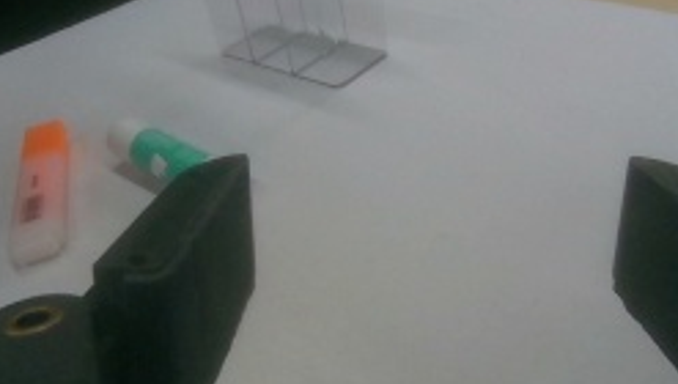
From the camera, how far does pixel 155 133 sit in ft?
1.120

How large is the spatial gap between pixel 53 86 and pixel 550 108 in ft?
1.201

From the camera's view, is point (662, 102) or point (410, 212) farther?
point (662, 102)

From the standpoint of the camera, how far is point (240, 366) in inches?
9.53

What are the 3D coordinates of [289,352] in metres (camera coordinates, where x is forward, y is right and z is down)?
(0.243, -0.019, 0.063)

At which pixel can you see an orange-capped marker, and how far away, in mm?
(39,193), 331 mm

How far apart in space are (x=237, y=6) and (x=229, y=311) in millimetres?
366

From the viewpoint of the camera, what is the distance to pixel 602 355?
0.717 ft

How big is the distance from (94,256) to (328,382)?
14.5 centimetres

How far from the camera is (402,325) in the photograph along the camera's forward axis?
0.244m

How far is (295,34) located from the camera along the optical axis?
1.320 ft

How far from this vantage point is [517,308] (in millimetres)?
241

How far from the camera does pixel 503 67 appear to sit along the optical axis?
39.2 centimetres

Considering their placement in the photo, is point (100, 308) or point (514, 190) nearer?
point (100, 308)

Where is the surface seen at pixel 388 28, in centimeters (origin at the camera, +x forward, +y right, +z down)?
(46.2, 3.9, -12.9)

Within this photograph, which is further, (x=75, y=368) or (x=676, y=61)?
(x=676, y=61)

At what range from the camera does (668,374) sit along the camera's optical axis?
20.8cm

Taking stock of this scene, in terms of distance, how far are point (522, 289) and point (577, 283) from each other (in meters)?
0.023
